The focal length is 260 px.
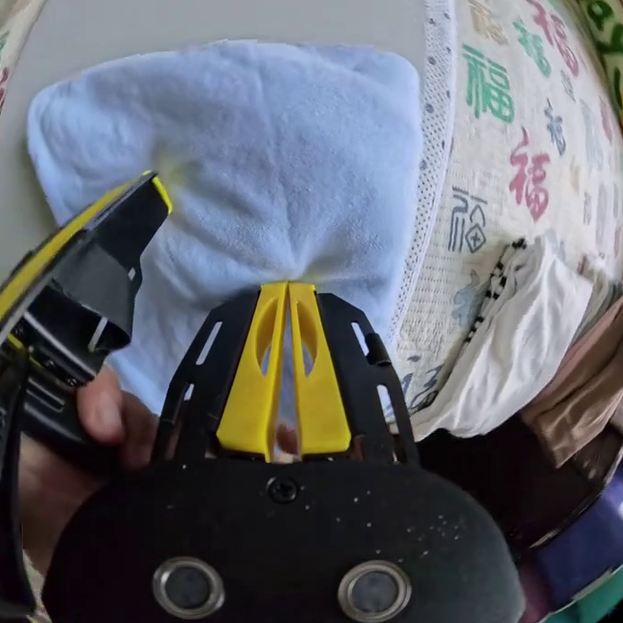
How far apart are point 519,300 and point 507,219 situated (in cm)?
10.2

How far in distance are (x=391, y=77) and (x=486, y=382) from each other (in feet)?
1.251

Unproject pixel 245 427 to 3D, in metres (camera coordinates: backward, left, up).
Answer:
(-0.064, 0.017, -0.031)

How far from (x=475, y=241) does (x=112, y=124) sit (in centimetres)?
34.5

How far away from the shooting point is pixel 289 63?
0.085 m

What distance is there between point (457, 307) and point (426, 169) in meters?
0.168

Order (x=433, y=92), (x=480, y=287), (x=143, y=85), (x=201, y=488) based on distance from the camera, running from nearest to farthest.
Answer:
(x=201, y=488) < (x=143, y=85) < (x=433, y=92) < (x=480, y=287)

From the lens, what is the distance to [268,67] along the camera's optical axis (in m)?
0.083

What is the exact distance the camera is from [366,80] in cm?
10.0

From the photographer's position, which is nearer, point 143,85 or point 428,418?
point 143,85

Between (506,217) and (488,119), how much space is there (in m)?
0.121

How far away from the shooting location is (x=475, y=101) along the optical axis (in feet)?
0.639

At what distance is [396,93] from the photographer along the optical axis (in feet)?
0.356

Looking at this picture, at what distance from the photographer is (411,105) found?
0.115 m

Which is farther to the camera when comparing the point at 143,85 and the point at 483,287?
the point at 483,287

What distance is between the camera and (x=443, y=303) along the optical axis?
0.285 m

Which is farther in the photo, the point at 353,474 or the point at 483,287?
the point at 483,287

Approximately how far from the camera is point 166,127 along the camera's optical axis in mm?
95

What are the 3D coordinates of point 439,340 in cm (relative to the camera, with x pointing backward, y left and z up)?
(-30.7, -16.3, -3.9)

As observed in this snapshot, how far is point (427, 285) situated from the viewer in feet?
0.886

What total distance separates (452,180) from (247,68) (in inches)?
9.11

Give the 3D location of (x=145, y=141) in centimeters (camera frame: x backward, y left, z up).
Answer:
(-9.8, 8.6, 8.9)

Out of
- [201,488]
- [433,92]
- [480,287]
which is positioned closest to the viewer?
[201,488]
